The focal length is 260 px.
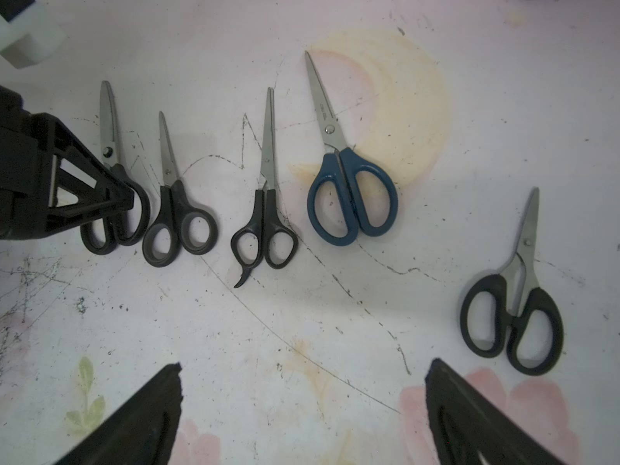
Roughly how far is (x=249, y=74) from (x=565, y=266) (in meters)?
0.29

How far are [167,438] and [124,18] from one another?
1.225 feet

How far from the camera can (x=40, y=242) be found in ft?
0.76

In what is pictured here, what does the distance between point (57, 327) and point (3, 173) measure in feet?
0.49

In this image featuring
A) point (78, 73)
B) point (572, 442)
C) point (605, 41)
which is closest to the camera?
point (572, 442)

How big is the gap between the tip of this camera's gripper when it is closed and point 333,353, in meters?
0.10

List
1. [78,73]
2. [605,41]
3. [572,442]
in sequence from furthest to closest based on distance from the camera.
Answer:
1. [78,73]
2. [605,41]
3. [572,442]

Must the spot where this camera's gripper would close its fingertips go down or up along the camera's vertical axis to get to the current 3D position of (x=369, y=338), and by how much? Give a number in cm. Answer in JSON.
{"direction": "down", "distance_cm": 2.1}

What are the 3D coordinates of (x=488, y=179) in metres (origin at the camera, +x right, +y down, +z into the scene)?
(0.135, -0.037, 0.202)

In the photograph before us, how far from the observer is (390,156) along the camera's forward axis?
21.3 cm

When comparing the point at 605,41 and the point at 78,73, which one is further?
the point at 78,73

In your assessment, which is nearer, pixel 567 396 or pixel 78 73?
pixel 567 396

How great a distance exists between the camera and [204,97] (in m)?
0.24

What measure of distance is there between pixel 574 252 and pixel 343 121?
188 mm

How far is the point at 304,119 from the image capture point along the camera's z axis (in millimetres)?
228

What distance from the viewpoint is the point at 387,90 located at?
0.22 metres

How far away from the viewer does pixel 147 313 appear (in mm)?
210

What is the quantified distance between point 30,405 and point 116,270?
11.9 cm

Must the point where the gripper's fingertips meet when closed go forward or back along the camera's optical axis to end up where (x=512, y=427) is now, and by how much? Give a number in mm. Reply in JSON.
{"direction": "back", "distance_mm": 25}

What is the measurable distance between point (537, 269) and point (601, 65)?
0.16 m

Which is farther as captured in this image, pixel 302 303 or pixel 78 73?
pixel 78 73

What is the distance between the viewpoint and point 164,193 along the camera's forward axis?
22.1 cm

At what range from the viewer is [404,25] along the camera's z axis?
235 mm

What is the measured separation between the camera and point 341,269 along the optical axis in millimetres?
201

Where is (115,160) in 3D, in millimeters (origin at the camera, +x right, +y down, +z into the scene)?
(-181, -63, 235)

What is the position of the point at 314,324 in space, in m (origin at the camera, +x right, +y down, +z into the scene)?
(0.003, 0.064, 0.195)

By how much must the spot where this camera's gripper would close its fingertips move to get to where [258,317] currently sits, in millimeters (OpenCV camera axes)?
(-37, 12, 105)
